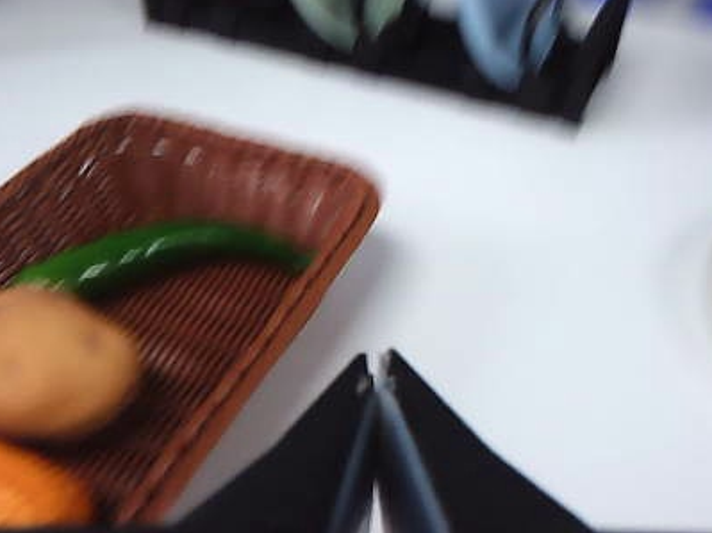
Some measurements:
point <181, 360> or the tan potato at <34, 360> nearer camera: the tan potato at <34, 360>
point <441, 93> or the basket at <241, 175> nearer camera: the basket at <241, 175>
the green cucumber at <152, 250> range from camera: 43.4 centimetres
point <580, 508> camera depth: 36.8 centimetres
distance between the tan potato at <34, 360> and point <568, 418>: 25.0 centimetres
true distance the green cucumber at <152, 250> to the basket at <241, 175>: 7.2 centimetres
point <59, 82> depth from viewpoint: 65.1 centimetres
